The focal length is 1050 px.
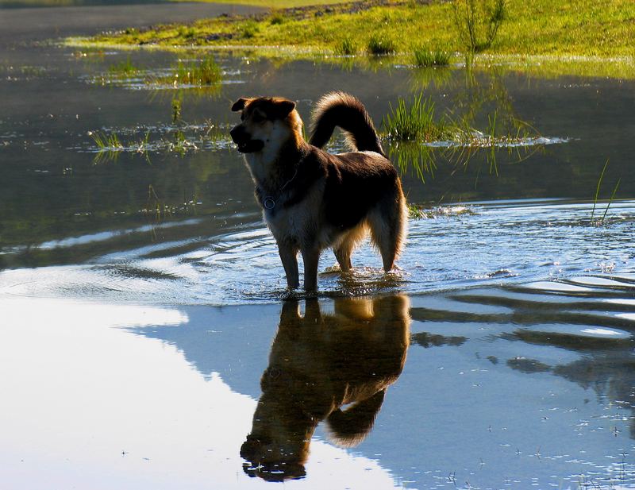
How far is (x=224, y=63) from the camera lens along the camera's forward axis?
90.7ft

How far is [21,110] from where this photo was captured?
19.0m

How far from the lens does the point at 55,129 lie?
16.6 metres

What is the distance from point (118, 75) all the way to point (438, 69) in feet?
24.1

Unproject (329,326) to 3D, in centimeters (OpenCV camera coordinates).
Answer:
(8, 50, 643)

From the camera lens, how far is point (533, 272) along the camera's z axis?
767cm

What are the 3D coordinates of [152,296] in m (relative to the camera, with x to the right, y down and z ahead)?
(-1.15, 0.36, 7.34)

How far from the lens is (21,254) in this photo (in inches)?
343

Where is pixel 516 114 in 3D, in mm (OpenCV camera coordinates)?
(3064, -2006, 16234)

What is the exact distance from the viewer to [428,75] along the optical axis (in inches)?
870

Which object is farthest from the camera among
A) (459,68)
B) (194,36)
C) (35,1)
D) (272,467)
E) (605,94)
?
(35,1)

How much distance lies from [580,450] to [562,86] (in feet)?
52.6

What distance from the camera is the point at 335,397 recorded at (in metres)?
4.98

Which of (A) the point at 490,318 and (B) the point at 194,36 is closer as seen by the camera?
(A) the point at 490,318

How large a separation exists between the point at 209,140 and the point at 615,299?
30.3 ft

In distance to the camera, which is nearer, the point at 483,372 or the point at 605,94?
the point at 483,372

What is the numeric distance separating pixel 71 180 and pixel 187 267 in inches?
176

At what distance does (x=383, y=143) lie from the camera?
14.2m

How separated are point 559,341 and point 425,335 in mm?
759

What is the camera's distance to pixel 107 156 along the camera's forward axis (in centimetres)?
1388

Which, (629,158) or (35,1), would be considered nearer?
(629,158)

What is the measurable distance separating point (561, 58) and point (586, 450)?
859 inches

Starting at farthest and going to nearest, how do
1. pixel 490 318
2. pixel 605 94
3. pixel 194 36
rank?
pixel 194 36 > pixel 605 94 > pixel 490 318
